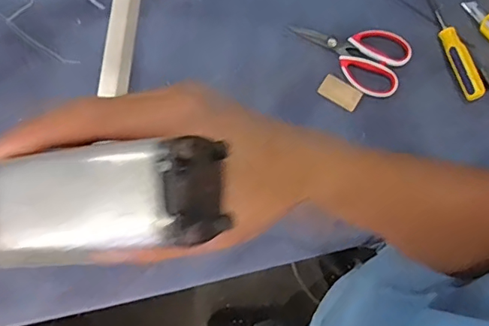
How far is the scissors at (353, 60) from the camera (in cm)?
74.4
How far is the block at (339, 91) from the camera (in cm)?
73.0
